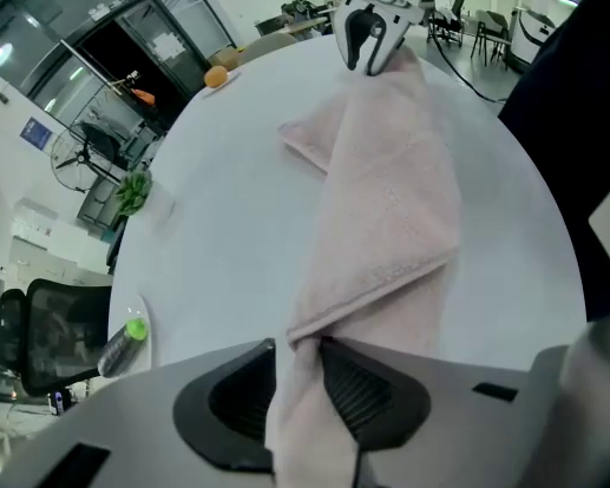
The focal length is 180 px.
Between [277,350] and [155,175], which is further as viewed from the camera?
[155,175]

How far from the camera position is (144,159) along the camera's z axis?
2.120 m

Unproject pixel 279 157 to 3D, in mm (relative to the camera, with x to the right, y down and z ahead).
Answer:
(-30, -103, 199)

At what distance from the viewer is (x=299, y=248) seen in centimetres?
15.0

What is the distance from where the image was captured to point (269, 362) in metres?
0.080

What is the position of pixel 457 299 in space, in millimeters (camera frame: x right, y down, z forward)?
(108, 38, 101)

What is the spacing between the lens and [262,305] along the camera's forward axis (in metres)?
0.140

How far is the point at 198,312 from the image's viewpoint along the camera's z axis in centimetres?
15.6

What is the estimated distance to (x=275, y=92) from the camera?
0.914 feet

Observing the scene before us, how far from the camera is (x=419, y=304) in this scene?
0.106m

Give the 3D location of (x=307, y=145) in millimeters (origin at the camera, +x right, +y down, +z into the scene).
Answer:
(3, -110, 185)

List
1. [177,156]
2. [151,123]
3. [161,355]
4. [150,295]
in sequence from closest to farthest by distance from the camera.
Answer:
1. [161,355]
2. [150,295]
3. [177,156]
4. [151,123]

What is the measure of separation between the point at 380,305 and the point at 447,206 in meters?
0.104

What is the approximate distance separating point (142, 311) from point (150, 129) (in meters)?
3.773

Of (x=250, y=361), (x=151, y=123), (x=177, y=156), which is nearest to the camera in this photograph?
(x=250, y=361)

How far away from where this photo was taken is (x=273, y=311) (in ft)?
0.446

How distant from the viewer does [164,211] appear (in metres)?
0.222

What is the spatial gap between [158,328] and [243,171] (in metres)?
0.224

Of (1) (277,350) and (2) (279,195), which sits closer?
(1) (277,350)

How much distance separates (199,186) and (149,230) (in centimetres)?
12.8

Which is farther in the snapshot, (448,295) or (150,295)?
(150,295)

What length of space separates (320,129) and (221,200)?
146 millimetres

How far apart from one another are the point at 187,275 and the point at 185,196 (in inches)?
5.19
